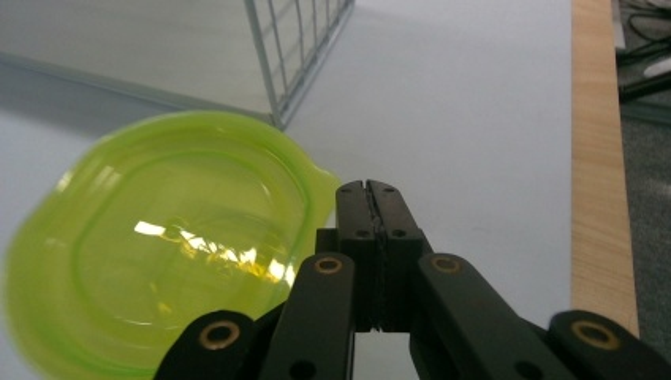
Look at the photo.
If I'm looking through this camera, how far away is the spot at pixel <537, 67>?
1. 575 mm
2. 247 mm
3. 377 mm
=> 2.
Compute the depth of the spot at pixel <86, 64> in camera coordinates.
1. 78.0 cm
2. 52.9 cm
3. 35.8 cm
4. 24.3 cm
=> 4.
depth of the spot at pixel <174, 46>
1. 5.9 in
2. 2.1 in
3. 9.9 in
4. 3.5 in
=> 3.
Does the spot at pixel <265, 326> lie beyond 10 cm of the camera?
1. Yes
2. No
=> 2.
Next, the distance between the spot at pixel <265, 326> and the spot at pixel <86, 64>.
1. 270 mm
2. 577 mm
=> 1.
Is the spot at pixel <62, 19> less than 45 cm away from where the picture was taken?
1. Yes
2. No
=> 1.
